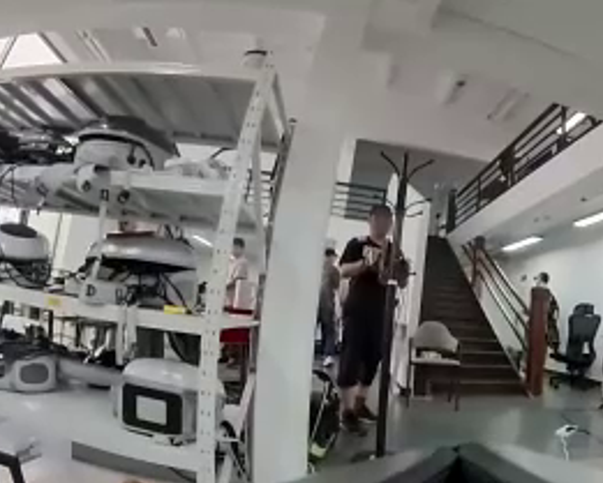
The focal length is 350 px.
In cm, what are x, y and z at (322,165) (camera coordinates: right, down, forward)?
(8.0, -32.8, 152.8)

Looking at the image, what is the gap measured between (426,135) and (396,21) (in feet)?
17.738

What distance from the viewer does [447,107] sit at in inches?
257.49

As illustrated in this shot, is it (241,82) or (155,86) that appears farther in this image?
(155,86)

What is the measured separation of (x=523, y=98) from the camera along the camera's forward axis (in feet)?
17.484

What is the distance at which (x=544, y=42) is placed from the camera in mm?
1572

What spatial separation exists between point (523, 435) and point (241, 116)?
2.405 metres

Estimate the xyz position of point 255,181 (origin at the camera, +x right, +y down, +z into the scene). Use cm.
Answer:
(-16.6, -21.1, 129.2)

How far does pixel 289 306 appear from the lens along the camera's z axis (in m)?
1.430

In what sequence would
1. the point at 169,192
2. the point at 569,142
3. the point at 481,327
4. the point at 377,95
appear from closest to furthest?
the point at 169,192
the point at 569,142
the point at 481,327
the point at 377,95

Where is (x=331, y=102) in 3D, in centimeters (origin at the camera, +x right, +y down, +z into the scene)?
(11.0, -63.0, 157.9)

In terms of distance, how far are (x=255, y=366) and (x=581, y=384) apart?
12.636 ft

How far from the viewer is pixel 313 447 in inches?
59.50

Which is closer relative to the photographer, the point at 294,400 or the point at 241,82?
the point at 241,82

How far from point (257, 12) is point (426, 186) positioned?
5.670m

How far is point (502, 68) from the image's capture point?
1621mm

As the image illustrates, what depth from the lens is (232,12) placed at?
1805mm

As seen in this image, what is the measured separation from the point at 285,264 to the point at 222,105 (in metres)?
0.666

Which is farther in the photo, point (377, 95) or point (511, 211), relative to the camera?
point (377, 95)

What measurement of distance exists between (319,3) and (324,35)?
0.744 ft

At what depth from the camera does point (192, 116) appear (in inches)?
60.41

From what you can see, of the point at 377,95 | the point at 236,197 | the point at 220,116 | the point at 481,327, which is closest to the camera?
the point at 236,197

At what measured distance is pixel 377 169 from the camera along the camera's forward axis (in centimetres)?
689.4
